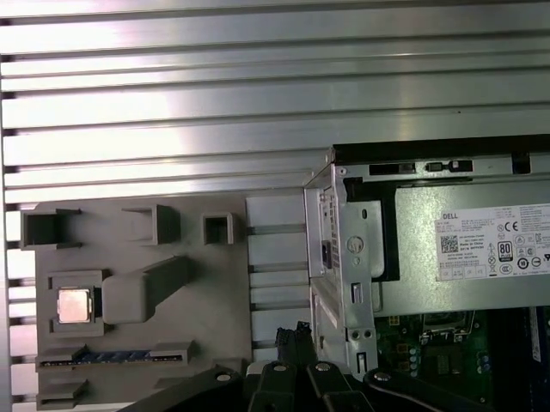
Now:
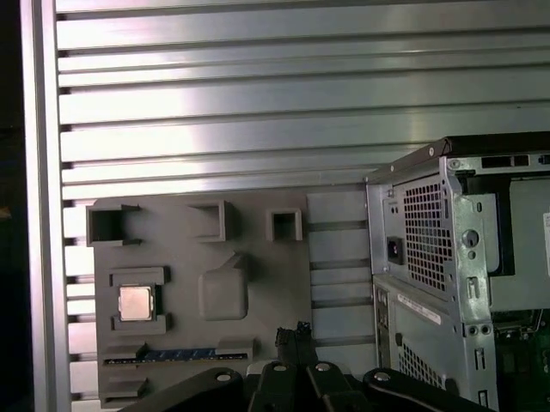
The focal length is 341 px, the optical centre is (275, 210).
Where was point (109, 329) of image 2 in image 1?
[48, 331]
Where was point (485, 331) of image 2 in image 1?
[367, 336]
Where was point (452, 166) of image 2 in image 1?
[340, 173]
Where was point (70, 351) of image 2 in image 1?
[12, 353]
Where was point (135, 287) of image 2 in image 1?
[73, 290]
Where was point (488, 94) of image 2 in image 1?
[428, 99]
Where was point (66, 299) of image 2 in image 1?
[8, 301]
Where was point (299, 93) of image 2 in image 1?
[240, 99]
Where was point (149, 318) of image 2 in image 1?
[87, 320]
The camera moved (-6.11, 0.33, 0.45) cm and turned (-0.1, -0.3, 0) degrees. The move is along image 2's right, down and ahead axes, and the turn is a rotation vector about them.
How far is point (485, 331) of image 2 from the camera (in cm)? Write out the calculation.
Same point in image 1: (367, 336)
Lens distortion: small
With the camera's turn undone = (367, 336) rotated by (0.1, 0.3, 0) degrees = (369, 336)
Parallax in x = 369 − 485 = -116 px
Pixels from centre = 369 − 275 = 94 px
Depth = (focal length × move right − pixels from centre × move ahead) / parallax = (341 × (-6.11) − 94 × 0.45) / (-116) = (-2083.51 − 42.3) / (-116) = -2125.81 / (-116) = 18.3 cm
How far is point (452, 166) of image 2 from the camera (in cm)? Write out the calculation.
Same point in image 1: (340, 173)
Lens distortion: small
With the camera's turn undone = (340, 173) rotated by (0.1, 0.3, 0) degrees = (342, 172)
Parallax in x = 342 − 452 = -110 px
Pixels from centre = 342 − 275 = 67 px
Depth = (focal length × move right − pixels from centre × move ahead) / parallax = (341 × (-6.11) − 67 × 0.45) / (-110) = (-2083.51 − 30.15) / (-110) = -2113.66 / (-110) = 19.2 cm
